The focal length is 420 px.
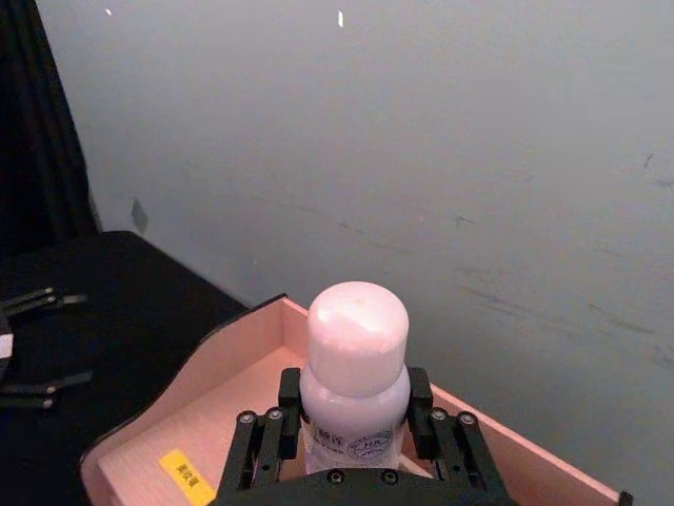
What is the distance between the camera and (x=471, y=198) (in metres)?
0.319

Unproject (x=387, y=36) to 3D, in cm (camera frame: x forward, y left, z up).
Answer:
(31.8, -4.1, 16.7)

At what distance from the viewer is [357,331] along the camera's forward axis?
0.421 ft

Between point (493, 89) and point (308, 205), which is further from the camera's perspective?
point (308, 205)

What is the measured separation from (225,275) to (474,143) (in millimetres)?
432

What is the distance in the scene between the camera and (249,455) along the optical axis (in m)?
0.124

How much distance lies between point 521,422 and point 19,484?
0.436 metres

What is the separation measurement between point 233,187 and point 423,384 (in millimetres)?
432

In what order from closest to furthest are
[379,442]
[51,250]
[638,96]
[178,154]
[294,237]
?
1. [379,442]
2. [638,96]
3. [294,237]
4. [178,154]
5. [51,250]

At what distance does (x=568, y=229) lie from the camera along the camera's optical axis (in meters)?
0.280

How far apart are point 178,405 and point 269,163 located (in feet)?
0.873

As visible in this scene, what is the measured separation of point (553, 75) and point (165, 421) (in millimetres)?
361

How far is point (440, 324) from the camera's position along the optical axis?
38.1cm

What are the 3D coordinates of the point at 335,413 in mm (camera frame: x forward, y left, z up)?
(137, 0, -53)

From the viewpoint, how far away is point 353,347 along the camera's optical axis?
0.416 ft

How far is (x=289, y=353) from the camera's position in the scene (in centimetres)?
38.9

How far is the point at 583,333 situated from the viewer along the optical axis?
297mm

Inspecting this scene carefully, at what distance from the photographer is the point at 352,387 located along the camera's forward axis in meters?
0.132

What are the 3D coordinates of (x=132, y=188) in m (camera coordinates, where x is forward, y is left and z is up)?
(0.744, 0.364, 0.117)

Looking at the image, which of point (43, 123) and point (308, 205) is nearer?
point (308, 205)

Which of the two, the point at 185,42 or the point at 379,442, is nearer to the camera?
the point at 379,442

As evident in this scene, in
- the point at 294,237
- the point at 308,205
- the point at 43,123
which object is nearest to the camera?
the point at 308,205

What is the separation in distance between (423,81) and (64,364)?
0.495m
